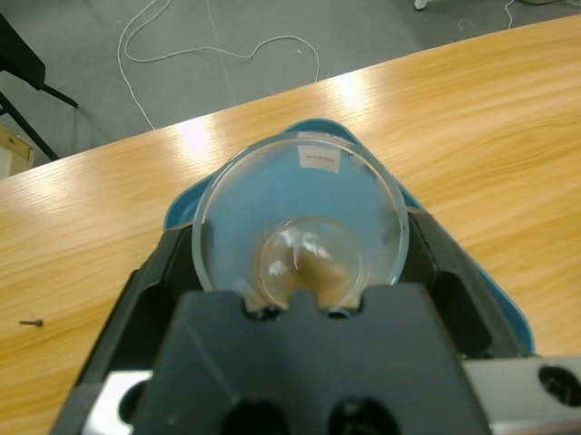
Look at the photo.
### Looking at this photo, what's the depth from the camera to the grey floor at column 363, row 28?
1.32 meters.

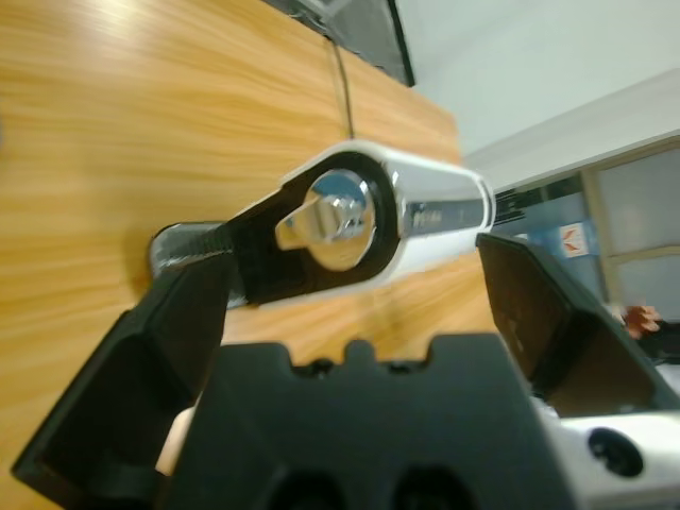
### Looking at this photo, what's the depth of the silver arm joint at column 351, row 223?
0.19 meters.

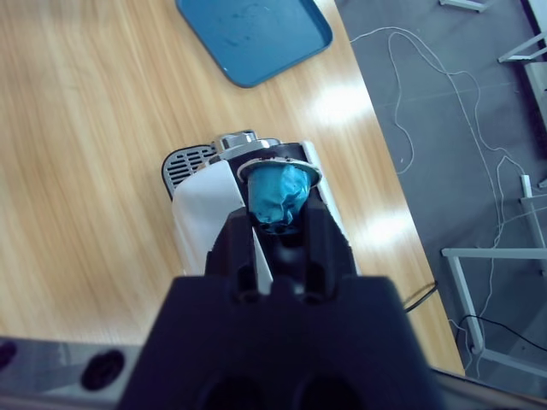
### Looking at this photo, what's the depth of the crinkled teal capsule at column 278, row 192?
0.10 meters.

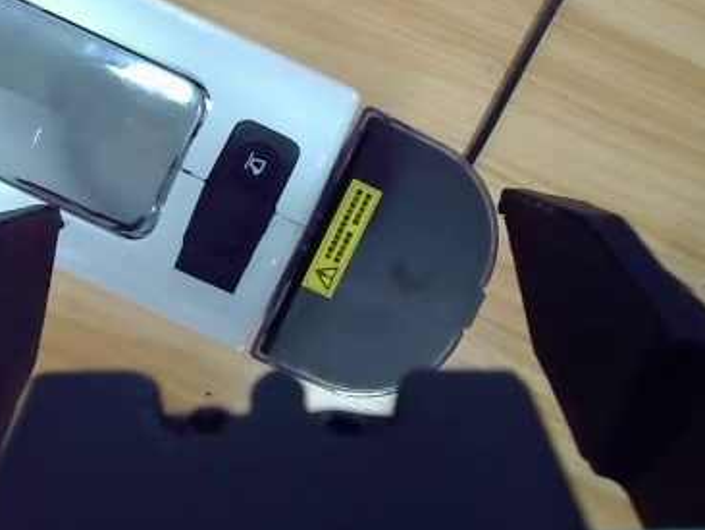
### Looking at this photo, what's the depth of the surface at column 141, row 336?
0.37 meters.

